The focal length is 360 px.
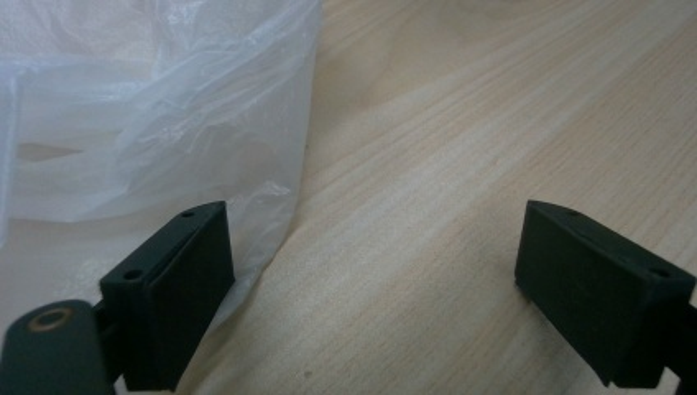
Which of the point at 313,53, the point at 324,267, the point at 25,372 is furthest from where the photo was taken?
the point at 313,53

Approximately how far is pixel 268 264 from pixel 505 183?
0.264 ft

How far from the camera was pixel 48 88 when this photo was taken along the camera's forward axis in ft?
0.44

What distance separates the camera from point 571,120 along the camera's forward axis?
0.13m

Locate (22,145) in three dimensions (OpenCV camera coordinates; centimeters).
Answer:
(-11.3, -1.8, 12.3)

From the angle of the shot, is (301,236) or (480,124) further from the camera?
(480,124)

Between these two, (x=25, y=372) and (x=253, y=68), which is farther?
(x=253, y=68)

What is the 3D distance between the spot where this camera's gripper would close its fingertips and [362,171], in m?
0.02

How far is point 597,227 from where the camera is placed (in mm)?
72

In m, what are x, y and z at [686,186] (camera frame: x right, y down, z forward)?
(0.113, -0.004, 0.119)

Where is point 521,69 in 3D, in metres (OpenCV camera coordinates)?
(0.070, -0.052, 0.144)

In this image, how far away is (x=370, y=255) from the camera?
0.11 meters

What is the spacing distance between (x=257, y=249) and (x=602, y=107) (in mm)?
137

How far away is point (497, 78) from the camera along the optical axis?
14.2cm

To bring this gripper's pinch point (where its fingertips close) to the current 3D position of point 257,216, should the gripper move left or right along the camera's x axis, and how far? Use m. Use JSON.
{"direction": "left", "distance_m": 0.038}

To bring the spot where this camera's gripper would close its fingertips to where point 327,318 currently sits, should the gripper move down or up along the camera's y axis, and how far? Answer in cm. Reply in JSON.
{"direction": "down", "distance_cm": 2.5}

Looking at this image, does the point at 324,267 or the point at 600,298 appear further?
the point at 324,267

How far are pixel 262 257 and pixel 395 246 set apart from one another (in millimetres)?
40

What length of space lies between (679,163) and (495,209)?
71 millimetres

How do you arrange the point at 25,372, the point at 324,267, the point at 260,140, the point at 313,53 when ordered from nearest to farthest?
the point at 25,372, the point at 324,267, the point at 260,140, the point at 313,53

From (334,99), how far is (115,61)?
0.09 m

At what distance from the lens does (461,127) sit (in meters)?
0.13

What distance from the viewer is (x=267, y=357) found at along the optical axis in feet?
0.30

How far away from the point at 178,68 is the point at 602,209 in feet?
0.52

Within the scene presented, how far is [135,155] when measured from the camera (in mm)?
122

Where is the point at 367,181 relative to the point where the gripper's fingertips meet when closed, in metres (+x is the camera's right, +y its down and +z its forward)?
(-0.003, -0.013, 0.004)

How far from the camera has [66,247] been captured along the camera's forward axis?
0.346ft
